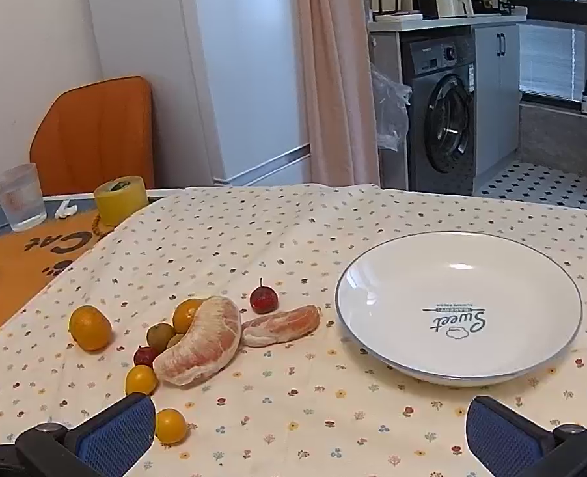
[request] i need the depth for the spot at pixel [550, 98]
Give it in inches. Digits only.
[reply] 99.8
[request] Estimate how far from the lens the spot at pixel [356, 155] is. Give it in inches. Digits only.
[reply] 58.4
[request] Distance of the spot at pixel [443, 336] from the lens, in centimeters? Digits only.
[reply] 38.3
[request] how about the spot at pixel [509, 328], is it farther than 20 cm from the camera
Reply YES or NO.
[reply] YES.
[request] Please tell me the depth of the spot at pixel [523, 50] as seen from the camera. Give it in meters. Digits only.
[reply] 2.536
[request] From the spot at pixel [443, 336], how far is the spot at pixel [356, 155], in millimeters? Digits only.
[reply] 1154
